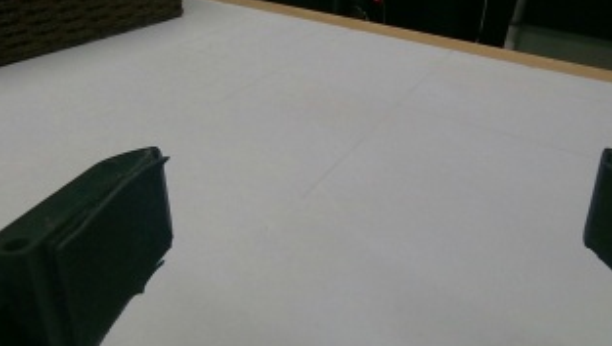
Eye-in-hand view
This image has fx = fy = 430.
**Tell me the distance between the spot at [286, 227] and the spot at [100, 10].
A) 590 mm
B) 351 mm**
B

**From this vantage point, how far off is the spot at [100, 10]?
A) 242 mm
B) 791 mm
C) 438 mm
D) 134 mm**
C

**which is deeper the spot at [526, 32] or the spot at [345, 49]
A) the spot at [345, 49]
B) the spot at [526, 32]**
B

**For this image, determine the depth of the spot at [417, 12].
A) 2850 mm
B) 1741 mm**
B

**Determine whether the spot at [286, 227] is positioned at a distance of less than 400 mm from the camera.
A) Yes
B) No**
A

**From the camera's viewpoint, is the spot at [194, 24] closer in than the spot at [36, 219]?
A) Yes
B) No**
B

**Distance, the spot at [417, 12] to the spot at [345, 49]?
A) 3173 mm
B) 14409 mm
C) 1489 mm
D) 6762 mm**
C

